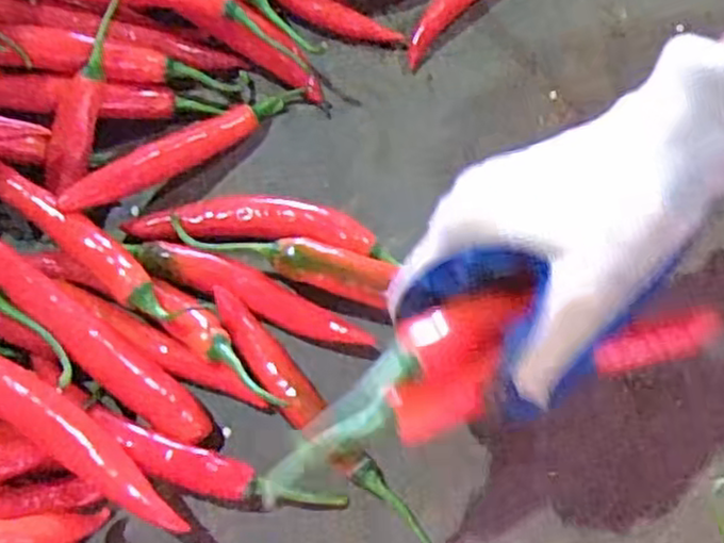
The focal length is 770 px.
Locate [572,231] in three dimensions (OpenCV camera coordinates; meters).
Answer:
(0.069, -0.013, 0.251)

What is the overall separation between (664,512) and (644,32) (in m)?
0.252

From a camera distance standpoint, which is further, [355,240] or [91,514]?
[355,240]

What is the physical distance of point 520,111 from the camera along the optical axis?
0.412 meters

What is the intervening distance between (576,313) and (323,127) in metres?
0.209

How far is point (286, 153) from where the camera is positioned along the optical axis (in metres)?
0.404

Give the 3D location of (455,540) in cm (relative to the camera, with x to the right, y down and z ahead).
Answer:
(4.1, 12.0, 34.1)

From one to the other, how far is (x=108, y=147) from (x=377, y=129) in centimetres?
14.2

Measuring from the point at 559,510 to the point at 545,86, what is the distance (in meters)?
0.218

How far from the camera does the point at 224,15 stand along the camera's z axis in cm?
39.0

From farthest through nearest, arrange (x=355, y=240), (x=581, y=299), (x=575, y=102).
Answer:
(x=575, y=102), (x=355, y=240), (x=581, y=299)

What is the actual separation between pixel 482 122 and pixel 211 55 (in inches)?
5.87

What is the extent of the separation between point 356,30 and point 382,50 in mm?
19

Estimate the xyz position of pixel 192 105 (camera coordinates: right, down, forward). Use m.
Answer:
(-0.090, -0.087, 0.405)

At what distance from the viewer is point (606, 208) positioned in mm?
251

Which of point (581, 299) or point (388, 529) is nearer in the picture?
point (581, 299)

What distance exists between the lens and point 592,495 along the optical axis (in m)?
0.347

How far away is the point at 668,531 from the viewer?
34.2 cm

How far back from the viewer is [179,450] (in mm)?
336

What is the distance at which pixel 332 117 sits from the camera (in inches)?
16.13

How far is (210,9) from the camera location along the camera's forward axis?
38.9 cm

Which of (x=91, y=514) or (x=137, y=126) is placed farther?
(x=137, y=126)

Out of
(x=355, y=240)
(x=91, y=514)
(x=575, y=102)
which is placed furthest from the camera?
(x=575, y=102)
